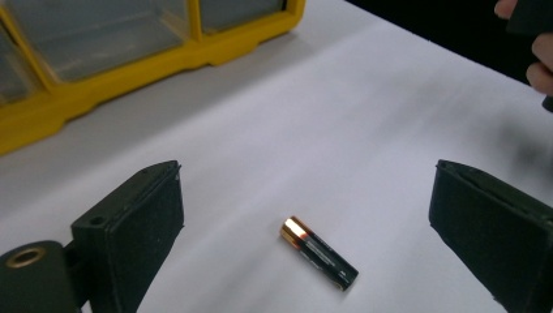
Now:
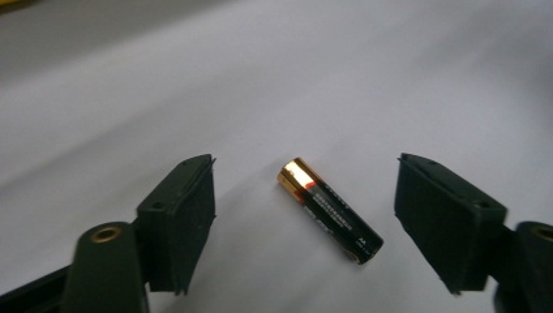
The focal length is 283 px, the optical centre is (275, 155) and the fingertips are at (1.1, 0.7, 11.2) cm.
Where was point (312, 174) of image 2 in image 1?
[304, 227]
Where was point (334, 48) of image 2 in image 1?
[315, 126]
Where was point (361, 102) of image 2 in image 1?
[340, 167]
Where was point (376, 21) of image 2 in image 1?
[345, 101]
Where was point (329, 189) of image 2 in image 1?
[317, 237]
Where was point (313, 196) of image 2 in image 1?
[306, 243]
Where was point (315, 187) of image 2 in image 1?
[307, 236]
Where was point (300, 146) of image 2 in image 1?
[295, 206]
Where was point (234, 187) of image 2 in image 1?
[246, 241]
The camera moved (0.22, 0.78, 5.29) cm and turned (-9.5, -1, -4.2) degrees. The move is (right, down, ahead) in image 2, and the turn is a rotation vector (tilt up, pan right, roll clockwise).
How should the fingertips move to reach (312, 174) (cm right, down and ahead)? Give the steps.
Same point in image 1: (304, 227)
Lens distortion: small
With the camera's turn undone = (304, 227) rotated by (9.5, 1, 4.2) degrees = (305, 181)
Disparity in x = 305 - 312 = -7 px, too small to triangulate
Estimated depth: about 12.4 cm
Right of the camera = (x - centre x) * depth / focal length = (312 - 275) * 12.4 / 283 = 1.6 cm
Down from the camera = (y - centre y) * depth / focal length = (174 - 155) * 12.4 / 283 = 0.8 cm
From the fingertips = (right, down, depth) - fingertips = (1.6, 0.8, 12.4) - (1.1, 0.7, 11.2) = (0.5, 0.1, 1.2) cm
Between the fingers? maybe
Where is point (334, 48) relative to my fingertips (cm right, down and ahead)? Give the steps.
Same point in image 1: (315, 126)
Lens distortion: small
With the camera's turn undone = (315, 126) rotated by (9.5, 1, 4.2) degrees = (325, 81)
Disparity in y = 81 - 48 = 33 px
Pixels from centre = 81 - 155 = -74 px
Depth = (focal length * move down - pixels from centre * move ahead) / disparity = (283 * 0.78 - (-74) * 5.29) / 33 = (220.74 - (-391.46)) / 33 = 612.2 / 33 = 18.6 cm
Right of the camera = (x - centre x) * depth / focal length = (334 - 275) * 18.6 / 283 = 3.9 cm
Down from the camera = (y - centre y) * depth / focal length = (48 - 155) * 18.6 / 283 = -7.0 cm
From the fingertips = (right, down, depth) - fingertips = (3.9, -7.0, 18.6) - (1.1, 0.7, 11.2) = (2.8, -7.7, 7.4) cm
Between the fingers? no
